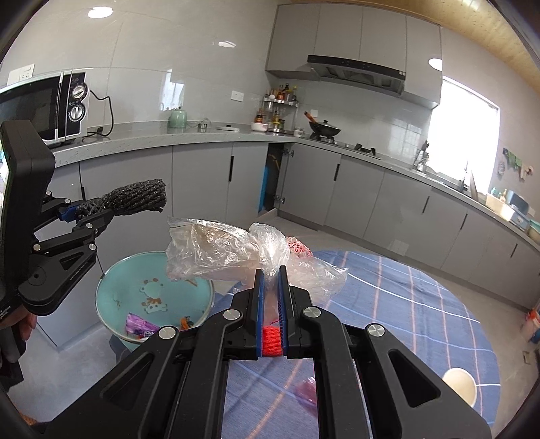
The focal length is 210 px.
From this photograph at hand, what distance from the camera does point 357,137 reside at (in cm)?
192.2

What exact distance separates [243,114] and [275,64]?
689 mm

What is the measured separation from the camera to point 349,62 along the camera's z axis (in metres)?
1.31

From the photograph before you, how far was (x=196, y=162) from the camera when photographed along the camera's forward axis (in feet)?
2.93

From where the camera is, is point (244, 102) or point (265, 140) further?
point (244, 102)

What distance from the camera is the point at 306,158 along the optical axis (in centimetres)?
173.2

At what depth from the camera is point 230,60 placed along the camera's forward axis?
1396 millimetres

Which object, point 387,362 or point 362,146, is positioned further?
point 362,146

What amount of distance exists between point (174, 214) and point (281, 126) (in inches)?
70.32

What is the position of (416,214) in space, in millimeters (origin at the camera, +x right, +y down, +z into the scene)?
(1233, -61, 1400)

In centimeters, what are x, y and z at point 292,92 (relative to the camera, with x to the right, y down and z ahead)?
(28.4, -144.0, 200.4)

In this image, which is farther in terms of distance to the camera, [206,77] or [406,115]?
[406,115]

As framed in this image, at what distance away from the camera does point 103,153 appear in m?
0.47

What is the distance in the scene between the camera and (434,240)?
4.487ft

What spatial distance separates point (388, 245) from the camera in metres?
1.62

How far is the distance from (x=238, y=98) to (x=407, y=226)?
1900mm

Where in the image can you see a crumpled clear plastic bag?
(230, 252)

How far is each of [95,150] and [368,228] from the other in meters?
1.88
